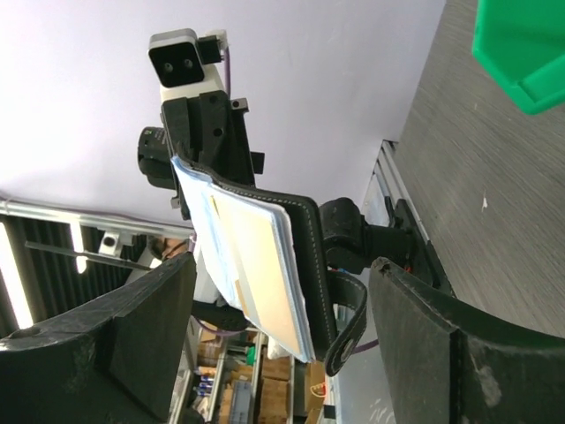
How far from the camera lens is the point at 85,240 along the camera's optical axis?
11.778 feet

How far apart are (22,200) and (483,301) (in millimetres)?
967

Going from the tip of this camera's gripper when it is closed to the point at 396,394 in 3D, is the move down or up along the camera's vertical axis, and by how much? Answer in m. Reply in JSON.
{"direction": "down", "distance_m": 0.034}

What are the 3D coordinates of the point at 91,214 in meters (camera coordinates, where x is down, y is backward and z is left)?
(0.005, -0.897, 0.447)

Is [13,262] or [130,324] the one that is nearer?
[130,324]

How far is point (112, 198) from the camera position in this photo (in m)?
0.880

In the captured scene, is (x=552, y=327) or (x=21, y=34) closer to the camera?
(x=552, y=327)

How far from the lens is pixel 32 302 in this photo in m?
3.227

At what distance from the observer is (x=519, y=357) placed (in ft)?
0.172

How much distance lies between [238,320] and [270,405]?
3.507 metres

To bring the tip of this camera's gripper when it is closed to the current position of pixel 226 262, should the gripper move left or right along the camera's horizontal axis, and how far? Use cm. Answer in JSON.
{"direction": "left", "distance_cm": 3.2}

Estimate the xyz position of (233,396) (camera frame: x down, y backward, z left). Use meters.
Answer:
(1.876, -3.857, 0.498)

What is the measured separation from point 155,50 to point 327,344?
0.904 feet

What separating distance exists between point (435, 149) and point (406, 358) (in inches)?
18.57

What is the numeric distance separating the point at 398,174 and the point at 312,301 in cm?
53.1

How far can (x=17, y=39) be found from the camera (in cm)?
69.5

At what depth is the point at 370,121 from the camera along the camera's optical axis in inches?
29.91

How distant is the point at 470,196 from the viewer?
1.340 feet

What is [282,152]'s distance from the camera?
0.804 meters

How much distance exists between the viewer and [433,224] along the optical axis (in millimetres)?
491

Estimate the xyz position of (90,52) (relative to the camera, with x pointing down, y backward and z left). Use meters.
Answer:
(-0.292, -0.704, 0.352)

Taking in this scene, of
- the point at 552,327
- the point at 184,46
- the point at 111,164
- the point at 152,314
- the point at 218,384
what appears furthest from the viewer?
the point at 218,384

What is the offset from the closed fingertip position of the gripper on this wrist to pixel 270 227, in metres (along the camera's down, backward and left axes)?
(-0.013, -0.016, 0.004)

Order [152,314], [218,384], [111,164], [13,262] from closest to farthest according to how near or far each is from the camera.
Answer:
[152,314] → [111,164] → [13,262] → [218,384]

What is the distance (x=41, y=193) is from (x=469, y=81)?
35.26 inches

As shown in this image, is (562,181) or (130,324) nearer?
(130,324)

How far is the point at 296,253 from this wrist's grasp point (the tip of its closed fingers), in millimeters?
20
